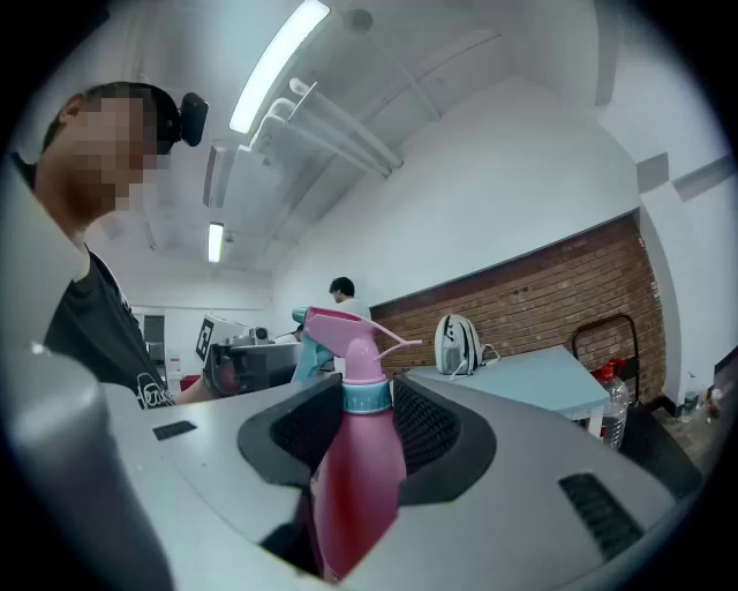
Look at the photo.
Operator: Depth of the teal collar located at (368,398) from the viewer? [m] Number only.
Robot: 0.09
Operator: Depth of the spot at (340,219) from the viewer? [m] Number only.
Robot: 2.31
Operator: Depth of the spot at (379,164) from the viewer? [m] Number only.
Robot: 1.70
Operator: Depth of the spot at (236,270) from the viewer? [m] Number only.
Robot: 3.48
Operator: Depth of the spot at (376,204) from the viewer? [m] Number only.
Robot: 1.87
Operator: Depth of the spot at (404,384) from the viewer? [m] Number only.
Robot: 0.09
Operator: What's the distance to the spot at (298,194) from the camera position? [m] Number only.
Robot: 2.20
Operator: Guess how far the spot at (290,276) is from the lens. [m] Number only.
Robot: 3.36
